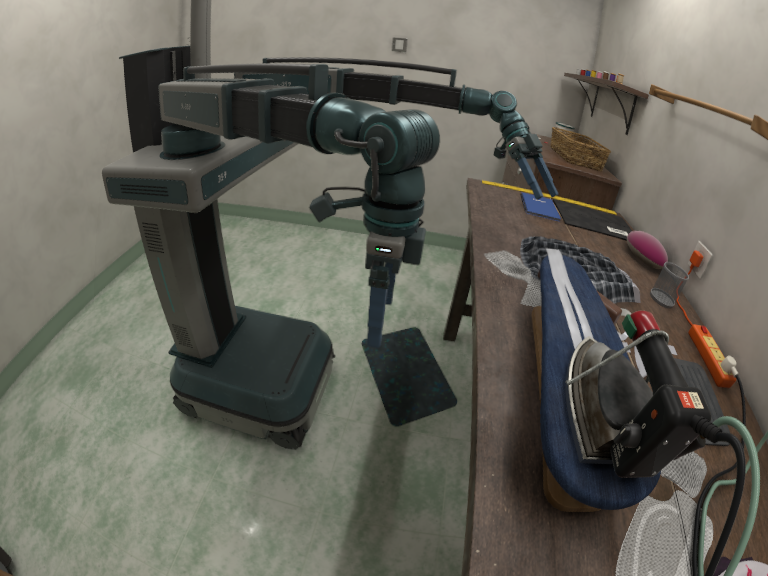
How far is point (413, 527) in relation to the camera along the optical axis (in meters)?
1.025

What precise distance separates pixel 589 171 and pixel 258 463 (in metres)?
1.750

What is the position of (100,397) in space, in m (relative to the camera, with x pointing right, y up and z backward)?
(-1.247, -0.482, -1.237)

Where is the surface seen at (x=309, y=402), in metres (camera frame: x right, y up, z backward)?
(-0.254, -0.390, -1.198)

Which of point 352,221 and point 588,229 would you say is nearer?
point 588,229

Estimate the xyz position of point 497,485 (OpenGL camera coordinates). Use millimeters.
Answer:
(149, -259, -420)

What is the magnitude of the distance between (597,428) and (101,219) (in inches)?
95.29

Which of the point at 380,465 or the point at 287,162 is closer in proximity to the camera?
the point at 380,465

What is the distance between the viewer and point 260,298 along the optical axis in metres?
1.903

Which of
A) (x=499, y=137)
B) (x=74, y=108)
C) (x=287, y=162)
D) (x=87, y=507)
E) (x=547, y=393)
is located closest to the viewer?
(x=547, y=393)

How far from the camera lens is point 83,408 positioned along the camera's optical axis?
3.839ft

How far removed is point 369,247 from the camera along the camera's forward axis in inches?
15.58

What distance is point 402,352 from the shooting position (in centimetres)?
168.0

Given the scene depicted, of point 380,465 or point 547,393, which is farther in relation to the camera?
point 380,465

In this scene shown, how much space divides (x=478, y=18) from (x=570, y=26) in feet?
1.770

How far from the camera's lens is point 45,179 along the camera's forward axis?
4.058 ft

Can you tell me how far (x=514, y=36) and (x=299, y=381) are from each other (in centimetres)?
206.3

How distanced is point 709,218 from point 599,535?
3.077 feet

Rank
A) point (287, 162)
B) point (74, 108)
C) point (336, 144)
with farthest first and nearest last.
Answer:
point (287, 162) > point (74, 108) > point (336, 144)

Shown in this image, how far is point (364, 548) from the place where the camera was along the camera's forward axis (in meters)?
0.955

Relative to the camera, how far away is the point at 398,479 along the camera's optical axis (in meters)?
1.170

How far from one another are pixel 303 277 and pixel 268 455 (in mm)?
1120

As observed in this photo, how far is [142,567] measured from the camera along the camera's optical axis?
2.466 ft
